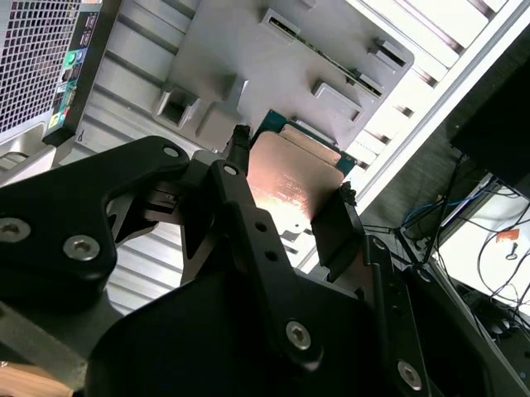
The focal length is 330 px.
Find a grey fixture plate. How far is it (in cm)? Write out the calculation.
Position in the image: (228, 41)
Endpoints: (170, 72), (404, 74)
Span in pixels = √((404 - 170)² + (74 - 72)²) = 234 px
True span ≈ 25.1 cm
Depth = focal length × true span / span in pixels = 330 × 25.1 / 234 = 35.4 cm
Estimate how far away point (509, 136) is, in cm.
106.3
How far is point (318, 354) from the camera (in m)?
0.061
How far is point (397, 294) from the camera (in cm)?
9.1
